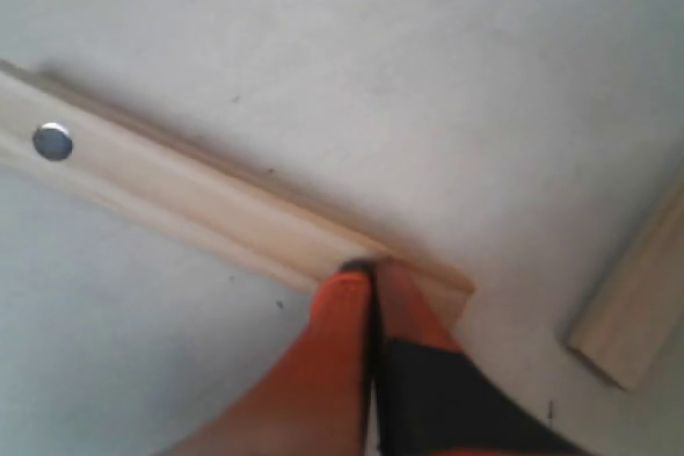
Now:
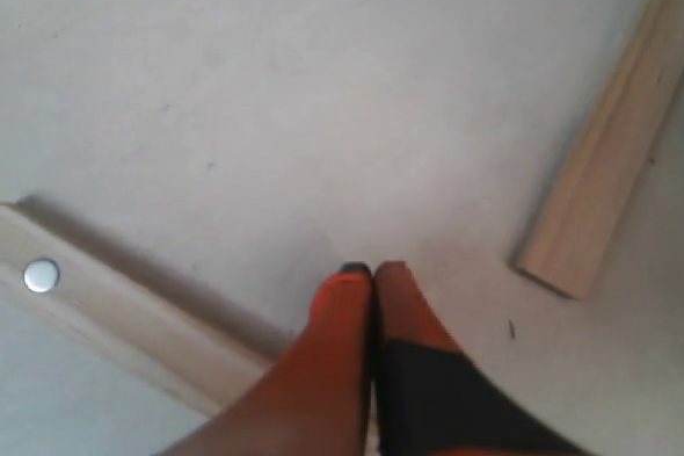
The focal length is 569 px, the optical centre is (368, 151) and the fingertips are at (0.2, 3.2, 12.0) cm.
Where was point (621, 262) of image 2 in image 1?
[673, 359]
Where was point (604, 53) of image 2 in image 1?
out of view
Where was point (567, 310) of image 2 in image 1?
[611, 399]
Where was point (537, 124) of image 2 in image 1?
[611, 194]
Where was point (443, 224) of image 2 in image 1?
[498, 281]
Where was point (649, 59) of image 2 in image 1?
out of view
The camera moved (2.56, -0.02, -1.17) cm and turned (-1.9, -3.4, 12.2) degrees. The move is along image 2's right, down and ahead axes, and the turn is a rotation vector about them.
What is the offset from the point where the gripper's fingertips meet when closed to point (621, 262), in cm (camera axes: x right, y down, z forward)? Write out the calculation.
Same point in image 1: (673, 359)
Lens distortion: small
Corrected for the turn = (673, 359) rotated by (1.9, 3.4, -12.2) degrees = (751, 271)
Disparity in x = 751 - 621 = 130 px
Pixels from centre = 751 - 368 = 383 px
Depth = (focal length · move right - pixels from centre · move ahead) / disparity = (569 · 2.56 - 383 · (-1.17)) / 130 = (1456.64 - (-448.11)) / 130 = 1904.75 / 130 = 14.7 cm
Right of the camera = (x - centre x) · depth / focal length = (621 - 368) · 14.7 / 569 = 6.5 cm
Down from the camera = (y - centre y) · depth / focal length = (262 - 151) · 14.7 / 569 = 2.9 cm
From the fingertips = (right, down, depth) - fingertips = (6.5, 2.9, 14.7) - (0.2, 3.2, 12.0) = (6.3, -0.3, 2.7) cm
Between the fingers? no
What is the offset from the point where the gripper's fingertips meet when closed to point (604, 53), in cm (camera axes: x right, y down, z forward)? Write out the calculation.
Same point in image 1: out of view, so can't triangulate
Estimated depth ≈ 16.1 cm
Right of the camera = (x - centre x) · depth / focal length = (604 - 368) · 16.1 / 569 = 6.7 cm
Down from the camera = (y - centre y) · depth / focal length = (53 - 151) · 16.1 / 569 = -2.8 cm
From the fingertips = (right, down, depth) - fingertips = (6.7, -2.8, 16.1) - (0.2, 3.2, 12.0) = (6.5, -6.0, 4.1) cm
Between the fingers? no
